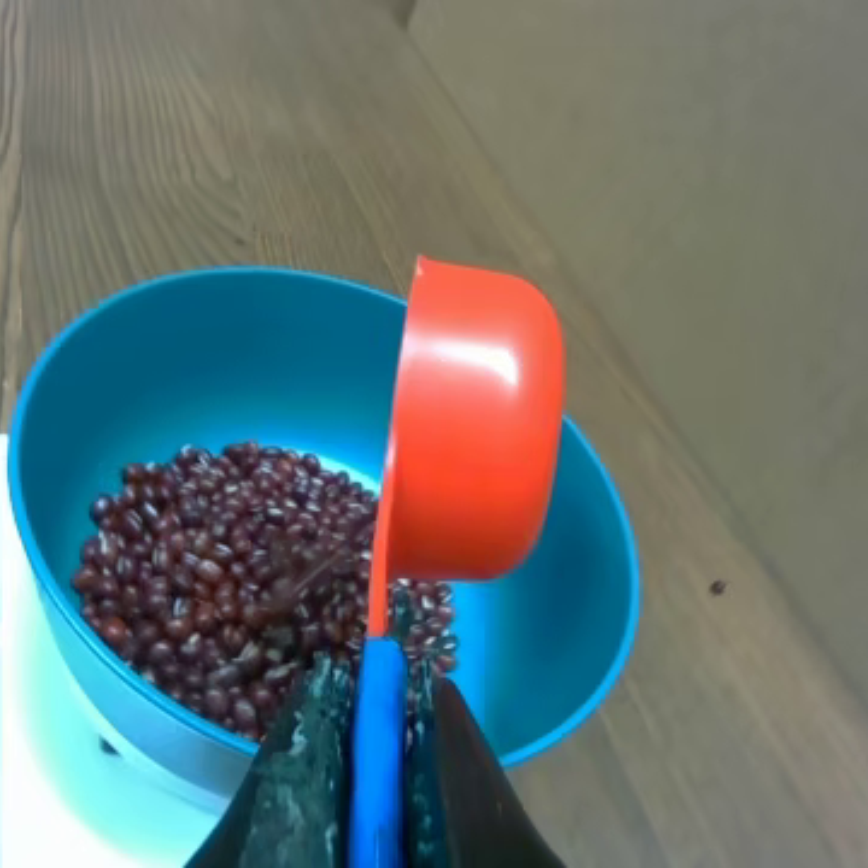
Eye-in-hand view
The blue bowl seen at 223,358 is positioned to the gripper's left.
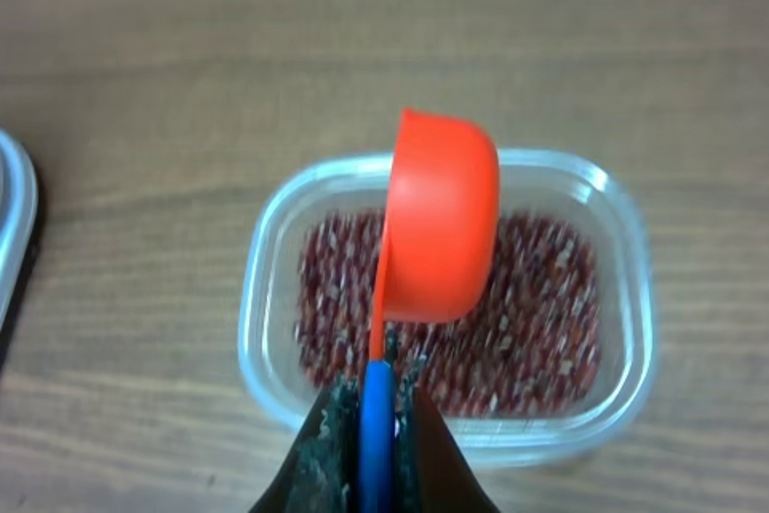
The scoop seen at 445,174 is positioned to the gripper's right.
